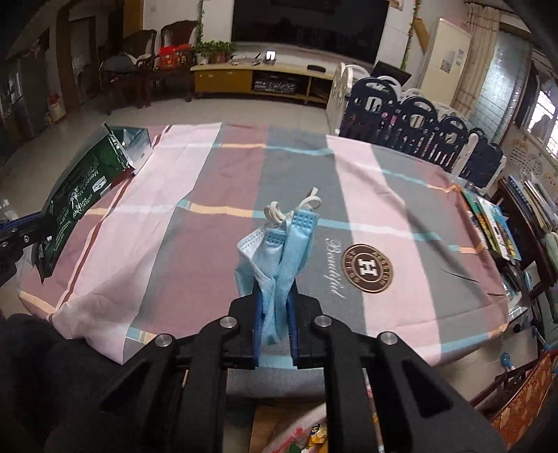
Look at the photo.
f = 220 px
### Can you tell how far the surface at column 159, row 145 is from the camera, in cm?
43.7 cm.

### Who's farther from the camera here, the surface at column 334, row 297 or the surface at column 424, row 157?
The surface at column 424, row 157.

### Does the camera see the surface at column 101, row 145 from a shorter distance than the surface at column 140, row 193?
Yes.

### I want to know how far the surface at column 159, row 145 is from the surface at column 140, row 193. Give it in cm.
17.8 cm.

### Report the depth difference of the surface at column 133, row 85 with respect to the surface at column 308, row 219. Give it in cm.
155.2 cm.

